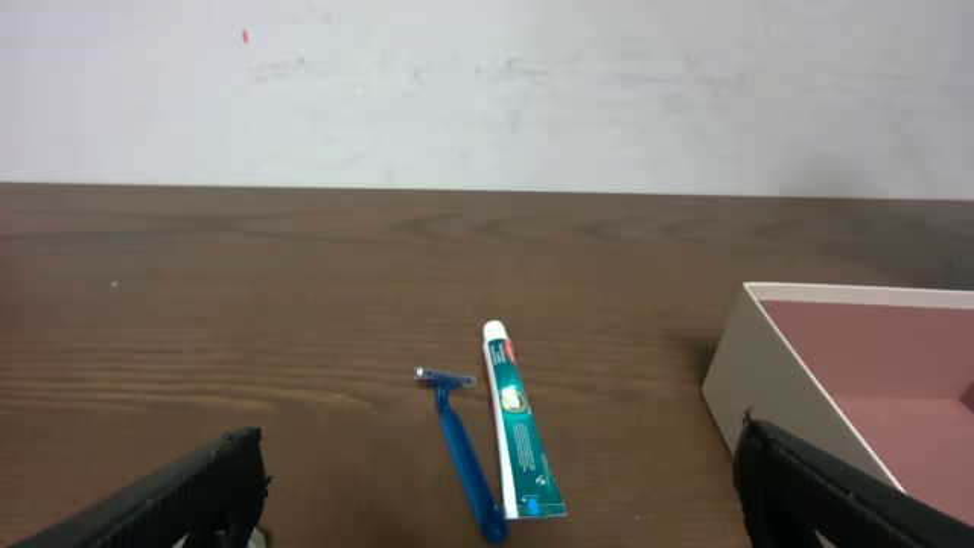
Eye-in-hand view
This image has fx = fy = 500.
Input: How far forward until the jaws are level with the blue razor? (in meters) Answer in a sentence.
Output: The along-axis distance from the fingertips to the blue razor works out to 0.198 m.
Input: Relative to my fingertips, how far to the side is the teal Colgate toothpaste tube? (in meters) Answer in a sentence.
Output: Lining my fingers up with the teal Colgate toothpaste tube takes a sideways move of 0.023 m right.
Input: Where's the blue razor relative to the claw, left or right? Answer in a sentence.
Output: To center on the blue razor, the arm must translate left.
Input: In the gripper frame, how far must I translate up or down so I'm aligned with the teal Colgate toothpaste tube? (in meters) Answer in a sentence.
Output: The vertical component of the teal Colgate toothpaste tube's offset from the gripper axis, in the wrist image, is 0.147 m down.
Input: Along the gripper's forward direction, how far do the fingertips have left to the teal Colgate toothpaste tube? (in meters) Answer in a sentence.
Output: Counting only the direction the gripper points, the teal Colgate toothpaste tube is ahead of the jaw tips by 0.112 m.
